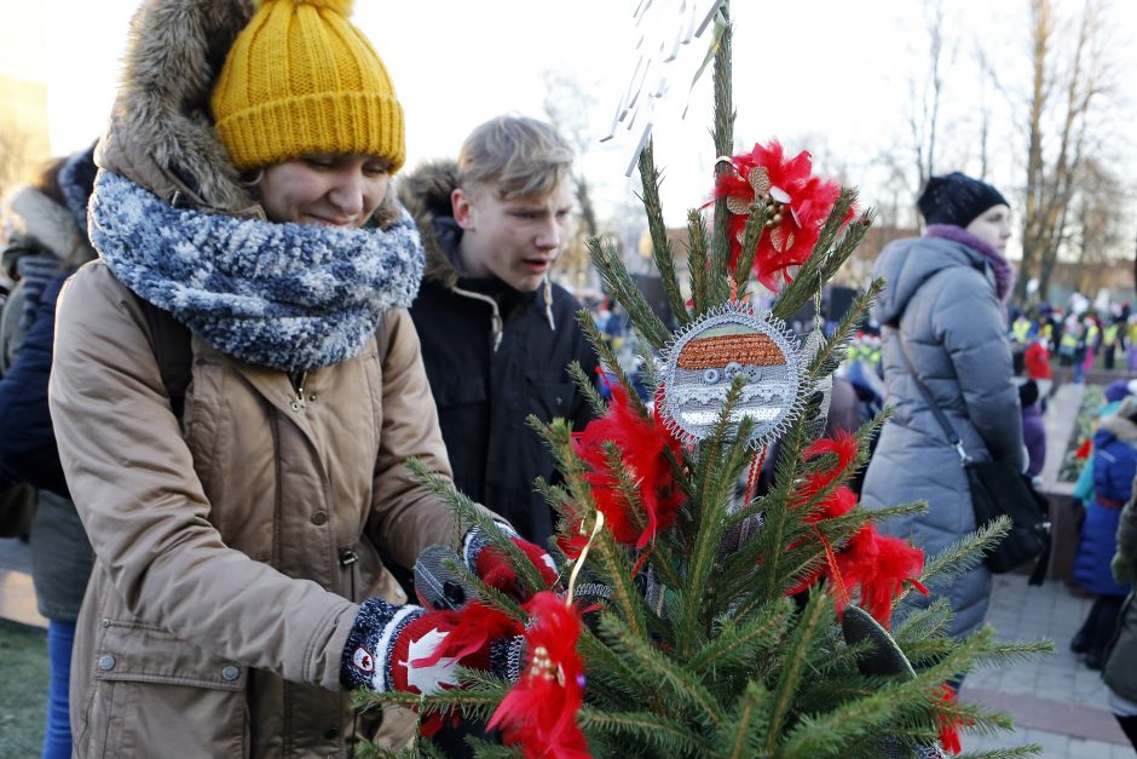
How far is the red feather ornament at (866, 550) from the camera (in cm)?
124.9
